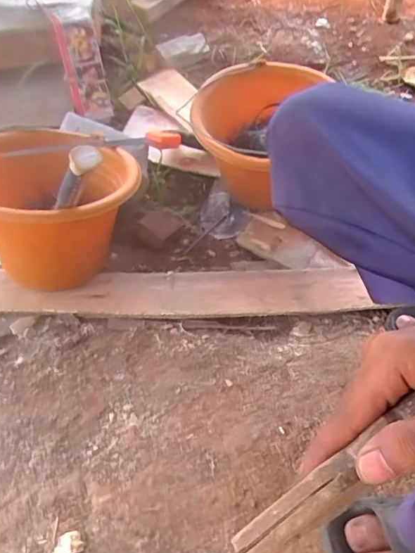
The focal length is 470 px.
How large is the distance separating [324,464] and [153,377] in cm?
38.2

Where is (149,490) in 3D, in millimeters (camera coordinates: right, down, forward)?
(-60, 220, 478)

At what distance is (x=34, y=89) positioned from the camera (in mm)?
856

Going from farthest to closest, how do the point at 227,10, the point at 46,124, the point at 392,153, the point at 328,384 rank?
the point at 227,10 > the point at 46,124 > the point at 328,384 > the point at 392,153

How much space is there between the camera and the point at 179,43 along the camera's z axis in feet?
3.577

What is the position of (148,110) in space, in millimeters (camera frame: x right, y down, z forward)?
(-126, -352, 1003)

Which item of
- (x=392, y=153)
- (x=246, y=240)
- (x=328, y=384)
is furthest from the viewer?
(x=246, y=240)

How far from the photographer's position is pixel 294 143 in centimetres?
48.4

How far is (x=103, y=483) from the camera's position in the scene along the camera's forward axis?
19.24 inches

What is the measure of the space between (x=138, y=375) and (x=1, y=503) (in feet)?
0.667

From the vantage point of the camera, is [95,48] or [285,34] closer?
[95,48]

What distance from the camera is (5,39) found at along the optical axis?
83.0 centimetres

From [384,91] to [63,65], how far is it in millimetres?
715

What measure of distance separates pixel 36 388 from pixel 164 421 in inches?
6.72

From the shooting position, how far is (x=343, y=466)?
23.6cm

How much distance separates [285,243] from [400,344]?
0.582 meters

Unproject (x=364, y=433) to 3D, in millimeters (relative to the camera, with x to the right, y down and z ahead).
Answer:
(82, 82, 241)

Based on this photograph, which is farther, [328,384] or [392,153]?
[328,384]

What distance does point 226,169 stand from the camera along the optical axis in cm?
75.8

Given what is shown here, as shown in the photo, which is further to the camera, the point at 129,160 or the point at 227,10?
the point at 227,10

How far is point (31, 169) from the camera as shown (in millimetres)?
725

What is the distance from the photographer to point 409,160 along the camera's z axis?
1.471 ft

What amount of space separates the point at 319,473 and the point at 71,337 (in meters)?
0.479
